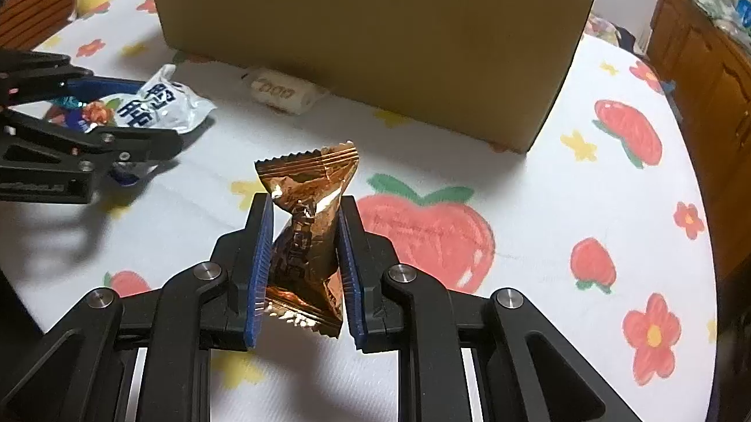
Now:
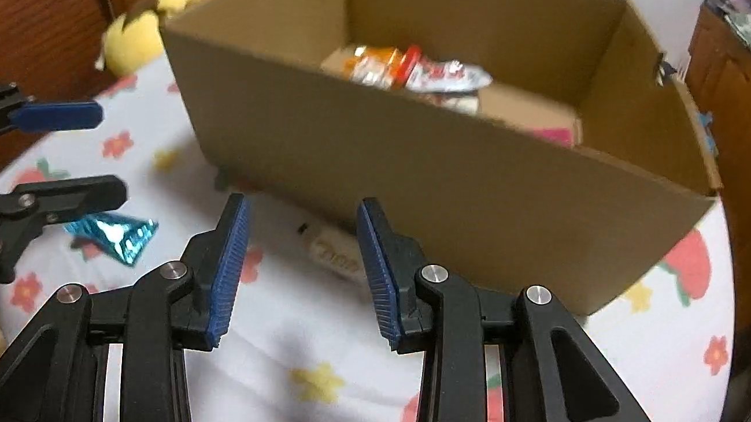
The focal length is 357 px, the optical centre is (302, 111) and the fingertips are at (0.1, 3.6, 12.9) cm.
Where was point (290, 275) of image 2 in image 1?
[233, 111]
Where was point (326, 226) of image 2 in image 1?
[266, 70]
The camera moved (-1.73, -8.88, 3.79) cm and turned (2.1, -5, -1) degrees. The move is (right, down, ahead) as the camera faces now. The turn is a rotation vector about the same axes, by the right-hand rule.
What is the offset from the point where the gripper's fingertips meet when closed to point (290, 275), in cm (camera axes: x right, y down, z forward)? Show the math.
Same point in image 1: (233, 111)
Lens distortion: too large to triangulate
Estimated depth ~ 19.4 cm
Right of the camera ~ -0.7 cm
Down from the camera ~ 9.7 cm
Offset = (right, down, depth) - fingertips = (-0.7, 9.7, 19.4) - (0.1, 3.6, 12.9) = (-0.8, 6.1, 6.5) cm
Between the fingers? no
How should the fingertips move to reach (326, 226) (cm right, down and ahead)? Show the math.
Same point in image 1: (266, 70)
Lens distortion: small
Corrected for the turn = (266, 70) rotated by (-2.1, 5, 1) degrees = (298, 83)
Parallax in y = 83 - 226 = -143 px
Pixels from centre = 83 - 111 = -28 px
Depth = (focal length * move down - pixels from centre * move ahead) / parallax = (357 * (-8.88) - (-28) * 3.79) / (-143) = (-3170.16 - (-106.12)) / (-143) = -3064.04 / (-143) = 21.4 cm
Right of the camera ~ 1.5 cm
Down from the camera ~ 7.2 cm
Offset = (right, down, depth) - fingertips = (1.5, 7.2, 21.4) - (0.1, 3.6, 12.9) = (1.4, 3.6, 8.5) cm
Between the fingers? no
